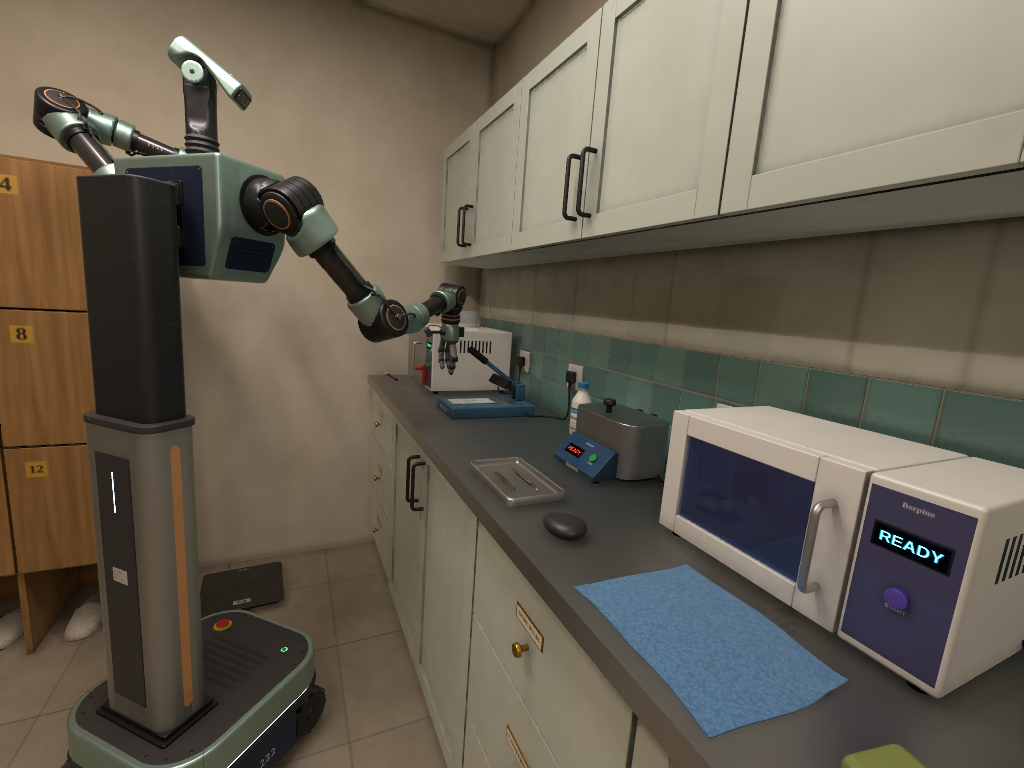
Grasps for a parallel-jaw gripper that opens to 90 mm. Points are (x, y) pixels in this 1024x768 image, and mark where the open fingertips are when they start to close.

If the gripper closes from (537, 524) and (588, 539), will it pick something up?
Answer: Yes

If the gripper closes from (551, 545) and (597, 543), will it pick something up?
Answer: No

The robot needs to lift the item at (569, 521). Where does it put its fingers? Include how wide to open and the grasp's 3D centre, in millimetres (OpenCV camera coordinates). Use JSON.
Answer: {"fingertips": [[537, 527], [590, 535]], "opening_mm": 90, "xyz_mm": [87, 248, 776]}

